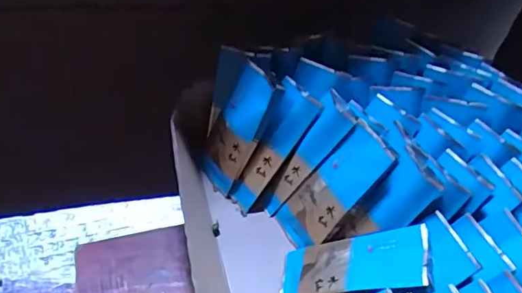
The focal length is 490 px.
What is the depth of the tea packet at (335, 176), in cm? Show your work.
Edges: (380, 138), (290, 238)
Actual size ≈ 12.1 cm
Size in pixels = sqrt((380 - 290)^2 + (238 - 138)^2) = 135 px
Depth = focal length * actual size / size in pixels = 490 * 12.1 / 135 = 43.9 cm
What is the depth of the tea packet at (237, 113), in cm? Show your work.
Edges: (246, 54), (224, 195)
Actual size ≈ 14.0 cm
Size in pixels = sqrt((246 - 224)^2 + (195 - 54)^2) = 143 px
Depth = focal length * actual size / size in pixels = 490 * 14.0 / 143 = 48.0 cm
